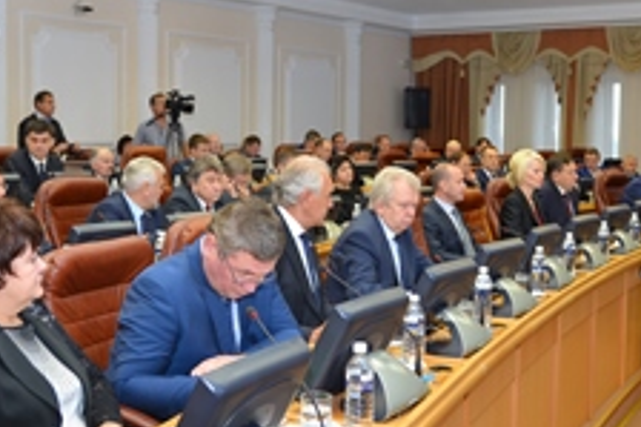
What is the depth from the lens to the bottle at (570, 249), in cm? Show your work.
Opposite edges: (570, 231), (570, 270)
Actual span parallel to the image plane ~ 20.2 cm
Apparent span = 270 - 231 = 39 px
Focal length ~ 900 px
Distance = focal length * actual span / apparent span = 900 * 20.2 / 39 = 466.2 cm
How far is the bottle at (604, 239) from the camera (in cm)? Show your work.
Opposite edges: (605, 218), (605, 255)
Actual span parallel to the image plane ~ 20.3 cm
Apparent span = 255 - 218 = 37 px
Distance = focal length * actual span / apparent span = 900 * 20.3 / 37 = 493.8 cm
